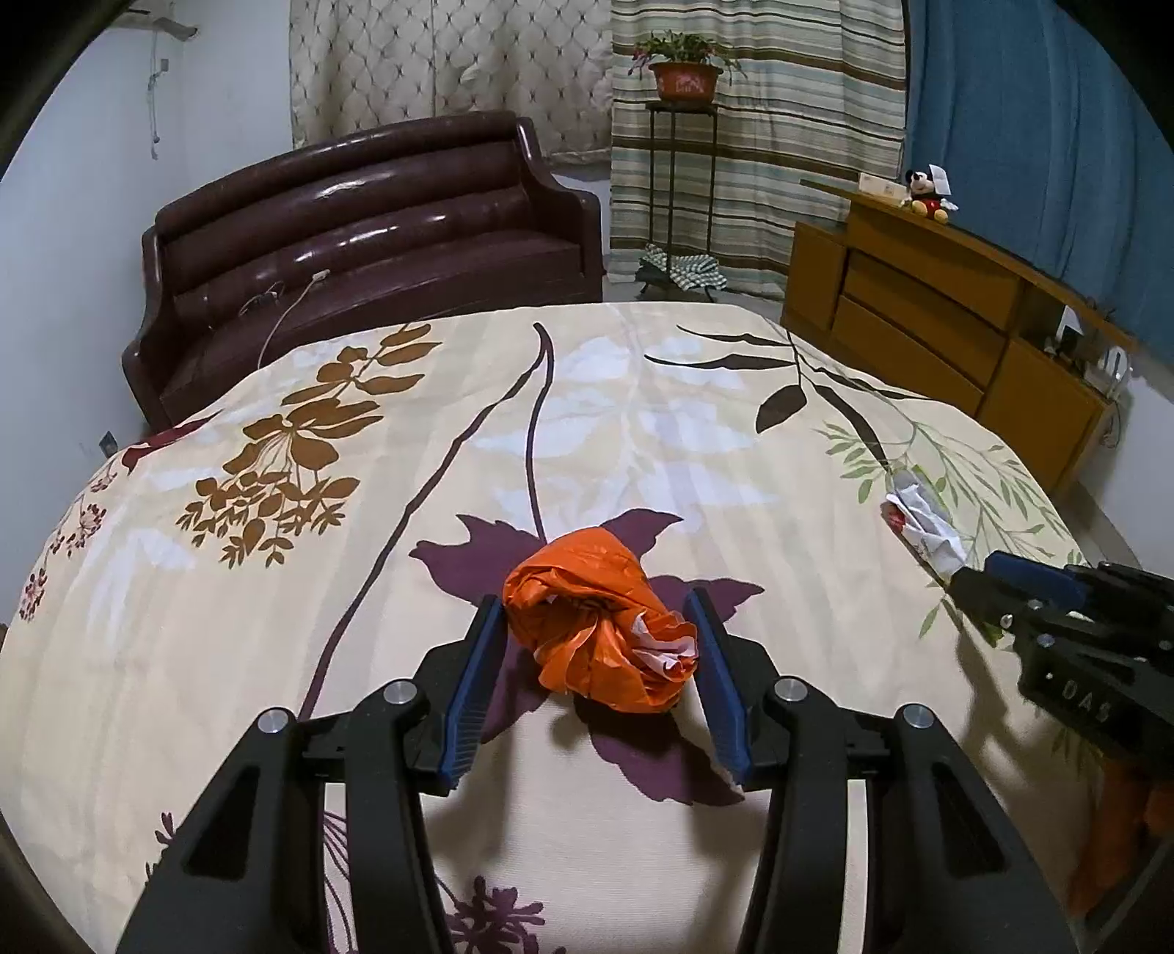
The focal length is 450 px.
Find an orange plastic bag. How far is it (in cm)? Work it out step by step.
Position in the image: (585, 607)
Edge pixels: (540, 681), (650, 588)
Size in pixels = √((650 − 540)² + (681 − 588)²) = 144 px
Actual size ≈ 3.7 cm
Depth = focal length × actual size ÷ size in pixels = 450 × 3.7 ÷ 144 = 11.6 cm
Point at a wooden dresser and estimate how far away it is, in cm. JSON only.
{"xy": [907, 299], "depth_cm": 107.4}
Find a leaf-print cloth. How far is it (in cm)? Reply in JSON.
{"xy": [727, 452], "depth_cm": 22.0}
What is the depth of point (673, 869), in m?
0.09
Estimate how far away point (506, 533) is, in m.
0.18
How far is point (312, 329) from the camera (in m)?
1.16
